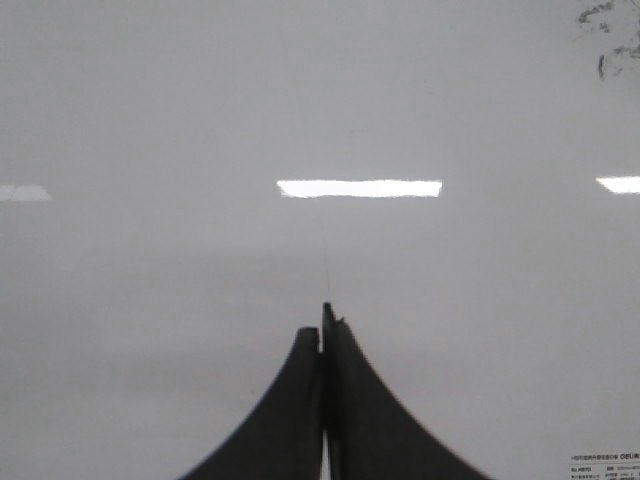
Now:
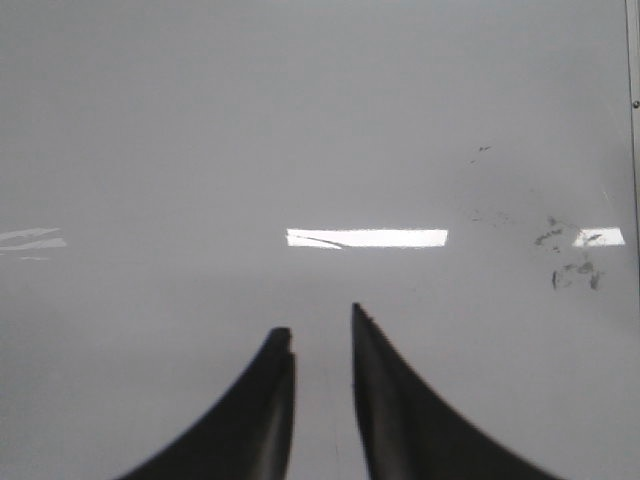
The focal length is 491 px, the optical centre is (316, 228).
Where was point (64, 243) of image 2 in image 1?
out of view
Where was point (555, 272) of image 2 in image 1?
[602, 56]
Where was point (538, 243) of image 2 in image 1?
[582, 20]
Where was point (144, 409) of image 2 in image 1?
[87, 231]
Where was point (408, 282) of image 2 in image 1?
[418, 71]
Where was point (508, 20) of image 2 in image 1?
out of view
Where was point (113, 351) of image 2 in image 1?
[45, 160]
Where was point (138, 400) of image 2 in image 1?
[79, 220]
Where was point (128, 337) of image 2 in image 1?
[63, 142]
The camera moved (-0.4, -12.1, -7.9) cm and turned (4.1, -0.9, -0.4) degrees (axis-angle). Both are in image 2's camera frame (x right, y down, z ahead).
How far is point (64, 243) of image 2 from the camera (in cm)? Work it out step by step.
Same point in image 1: out of view, so can't triangulate
Depth by eye ≈ 40.9 cm
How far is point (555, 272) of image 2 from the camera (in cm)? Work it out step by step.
Same point in image 1: (602, 56)
Lens distortion: small
Corrected for the turn = (602, 56) rotated by (-4.1, 0.9, 0.4) degrees = (607, 95)
Parallax in y = 95 - 272 = -177 px
Pixels from centre = 95 - 228 = -133 px
Depth = (focal length · move down - pixels from centre · move ahead) / parallax = (491 · (-12.1) - (-133) · (-7.9)) / (-177) = (-5941.1 - 1050.7) / (-177) = -6991.8 / (-177) = 39.5 cm
